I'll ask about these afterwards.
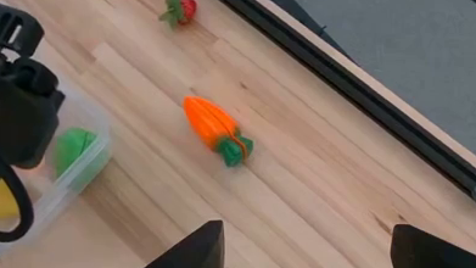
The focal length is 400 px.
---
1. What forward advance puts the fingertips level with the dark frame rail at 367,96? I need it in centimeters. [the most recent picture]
about 33.5 cm
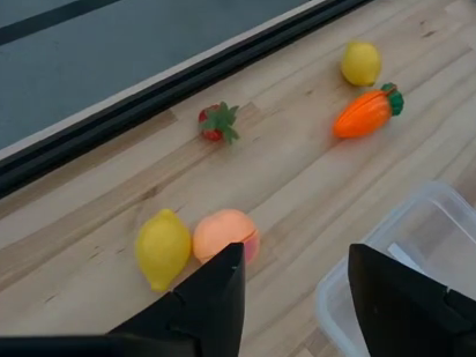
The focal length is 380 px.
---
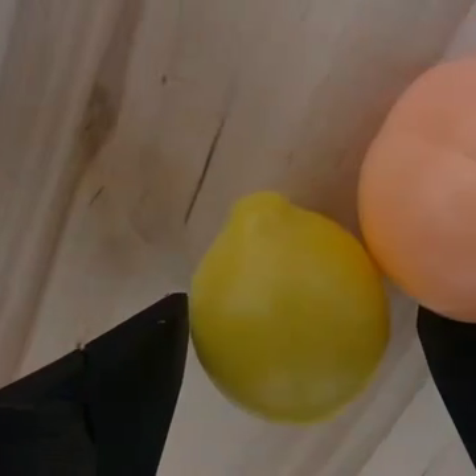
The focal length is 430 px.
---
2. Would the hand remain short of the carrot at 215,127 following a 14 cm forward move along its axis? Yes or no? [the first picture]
yes
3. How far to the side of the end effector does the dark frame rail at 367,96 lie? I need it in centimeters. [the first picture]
9.8 cm right
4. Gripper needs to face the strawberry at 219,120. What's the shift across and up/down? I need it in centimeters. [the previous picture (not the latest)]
5.4 cm left; 0.5 cm up
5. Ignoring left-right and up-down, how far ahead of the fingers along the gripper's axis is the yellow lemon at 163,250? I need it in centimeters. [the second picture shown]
about 15.3 cm
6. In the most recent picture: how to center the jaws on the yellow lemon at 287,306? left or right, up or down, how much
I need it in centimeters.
0.6 cm left; 1.3 cm up
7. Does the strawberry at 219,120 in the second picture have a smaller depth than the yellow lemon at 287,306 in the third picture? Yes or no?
no
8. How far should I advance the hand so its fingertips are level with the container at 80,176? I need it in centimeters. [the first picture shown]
about 25.0 cm
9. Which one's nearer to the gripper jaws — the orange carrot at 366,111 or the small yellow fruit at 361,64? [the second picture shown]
the orange carrot
